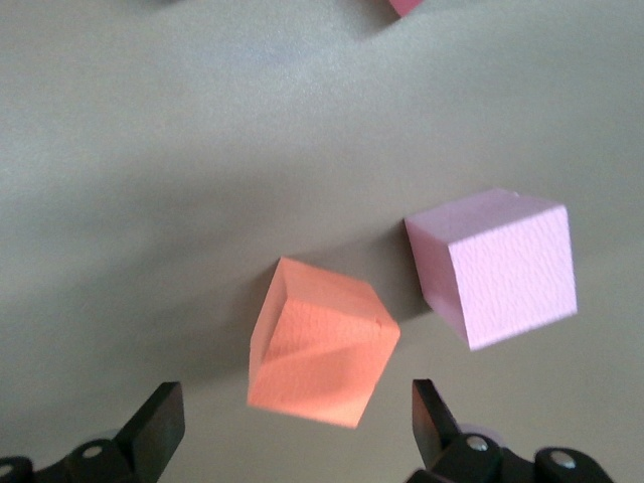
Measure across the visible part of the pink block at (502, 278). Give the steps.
True size ≈ 8.0 cm
Edge pixels: (477, 195), (520, 333)
Size in the image = √((520 − 477)² + (333 − 195)²) = 145 px
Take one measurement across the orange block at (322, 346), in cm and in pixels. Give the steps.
True size ≈ 8.1 cm
Edge pixels: (301, 417), (344, 275)
Size in the image = √((344 − 301)² + (417 − 275)²) = 148 px
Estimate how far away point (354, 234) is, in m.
0.233
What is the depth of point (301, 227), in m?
0.227
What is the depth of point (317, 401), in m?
0.191
